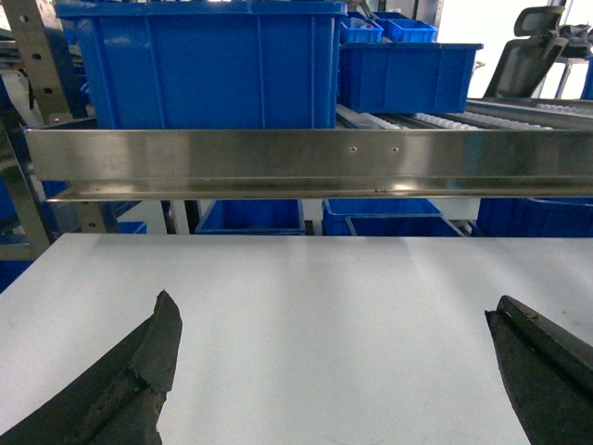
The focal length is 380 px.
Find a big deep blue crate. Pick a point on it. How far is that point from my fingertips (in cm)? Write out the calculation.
Where the fingertips would meet: at (340, 314), depth ≈ 10.0 cm
Big deep blue crate: at (170, 64), depth ≈ 47.7 cm
Forward = object depth - fingertip depth = 47.7 - 10.0 = 37.7 cm
Right of the fingertips ≈ -18.5 cm
Down from the fingertips ≈ -23.5 cm
Straight-line distance = √(forward² + right² + down²) = √(37.7² + (-18.5)² + (-23.5)²) = 48.1 cm
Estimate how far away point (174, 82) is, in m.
0.486
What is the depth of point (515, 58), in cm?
207.4
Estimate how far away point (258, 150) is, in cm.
51.6
